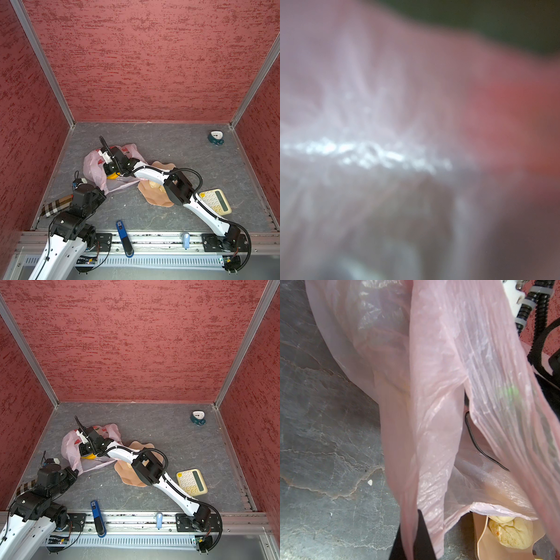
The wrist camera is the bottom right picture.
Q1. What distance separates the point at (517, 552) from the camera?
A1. 357 millimetres.

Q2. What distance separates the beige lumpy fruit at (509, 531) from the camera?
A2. 306 millimetres.

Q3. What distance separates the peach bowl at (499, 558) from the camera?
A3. 334 millimetres.

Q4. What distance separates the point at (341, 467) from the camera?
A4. 179 millimetres.

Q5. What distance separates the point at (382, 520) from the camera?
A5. 203 millimetres.

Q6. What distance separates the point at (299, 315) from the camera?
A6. 165 millimetres.

